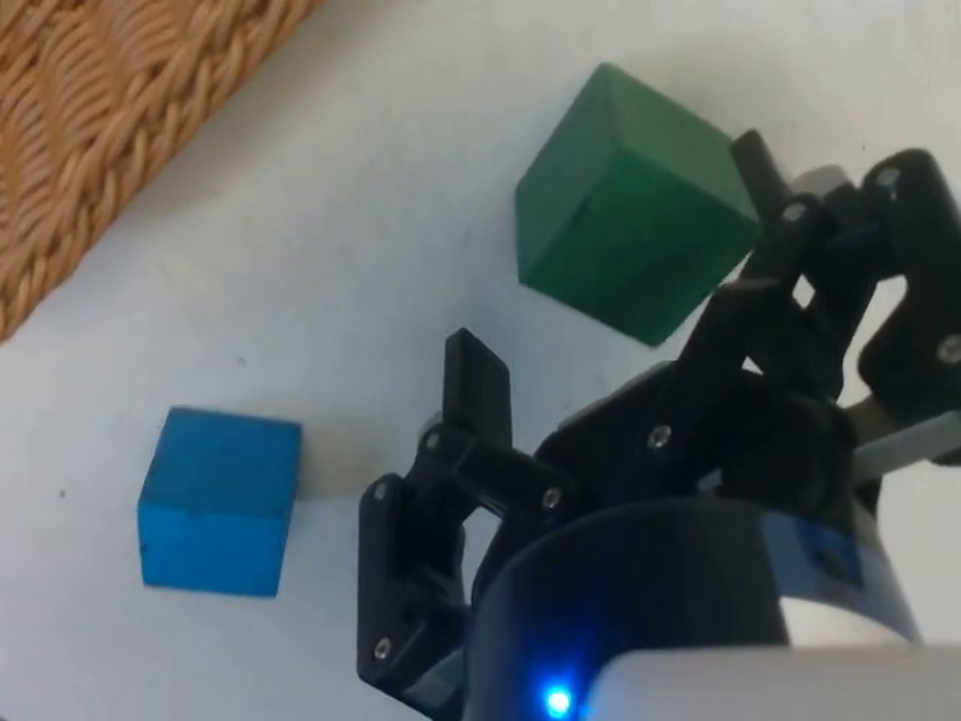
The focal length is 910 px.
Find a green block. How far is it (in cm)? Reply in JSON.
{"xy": [631, 226], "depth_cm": 23.9}
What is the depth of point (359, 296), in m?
0.315
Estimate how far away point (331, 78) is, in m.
0.263
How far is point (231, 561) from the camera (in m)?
0.336
